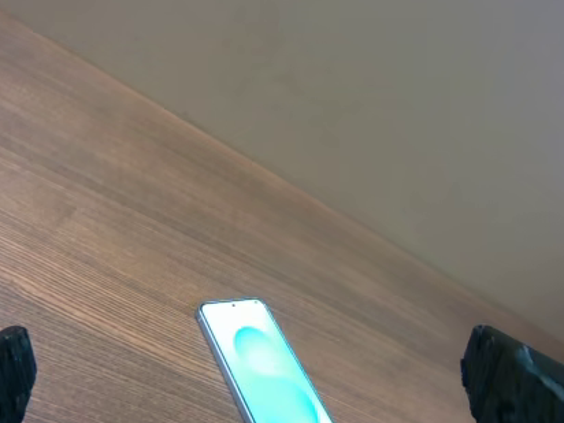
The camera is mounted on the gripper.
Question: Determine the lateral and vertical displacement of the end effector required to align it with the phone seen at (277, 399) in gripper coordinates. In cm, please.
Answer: right: 1.7 cm, down: 19.7 cm

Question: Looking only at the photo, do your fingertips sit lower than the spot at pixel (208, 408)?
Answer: no

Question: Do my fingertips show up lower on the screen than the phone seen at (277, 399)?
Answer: no

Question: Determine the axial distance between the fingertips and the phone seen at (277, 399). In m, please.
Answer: 0.147 m

